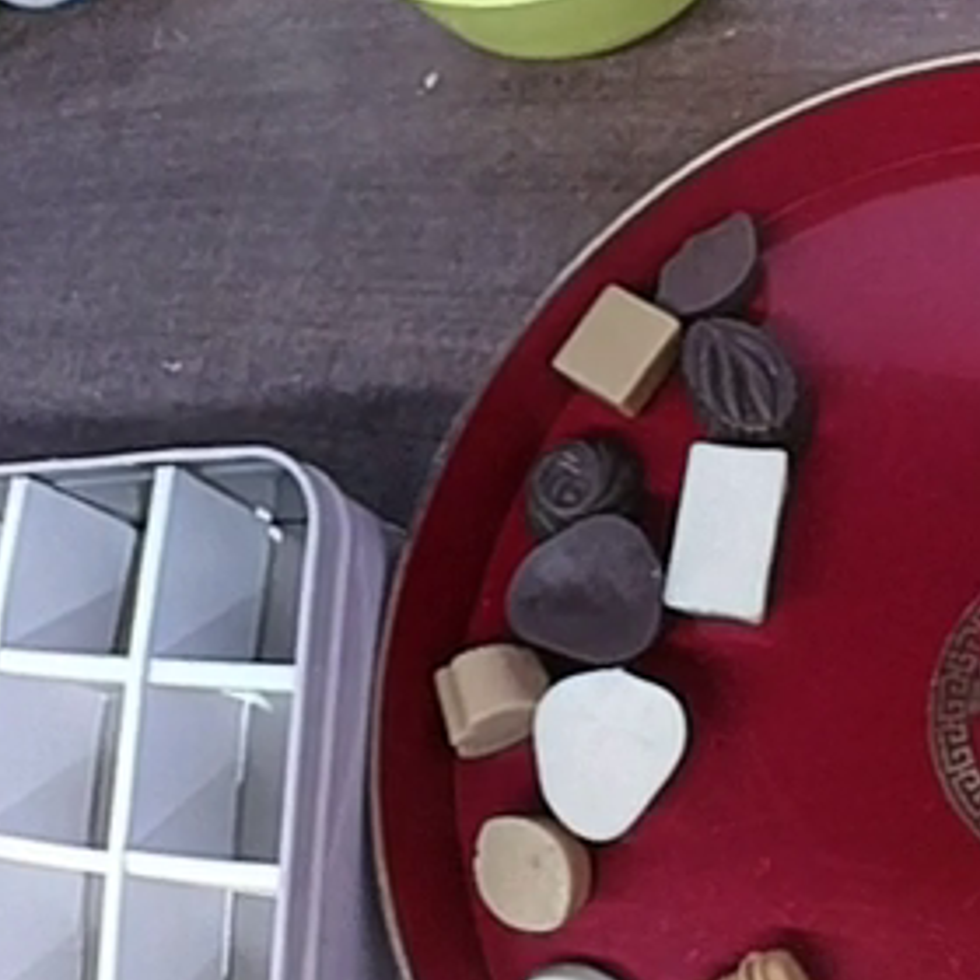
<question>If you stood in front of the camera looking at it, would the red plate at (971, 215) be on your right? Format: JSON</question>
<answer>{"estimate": "no"}</answer>
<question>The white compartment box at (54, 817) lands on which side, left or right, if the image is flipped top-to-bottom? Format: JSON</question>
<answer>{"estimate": "left"}</answer>
